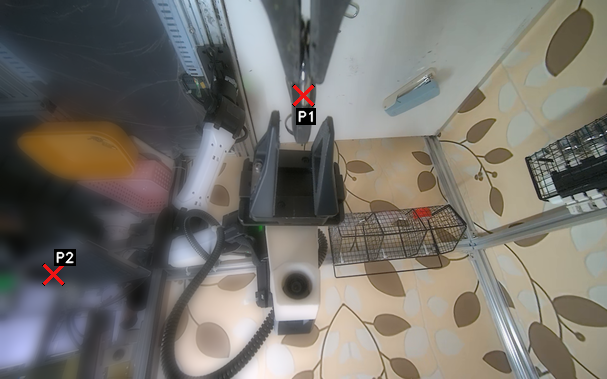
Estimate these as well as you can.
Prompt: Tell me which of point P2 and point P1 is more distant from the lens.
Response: point P2

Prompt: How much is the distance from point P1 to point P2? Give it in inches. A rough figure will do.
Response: 38

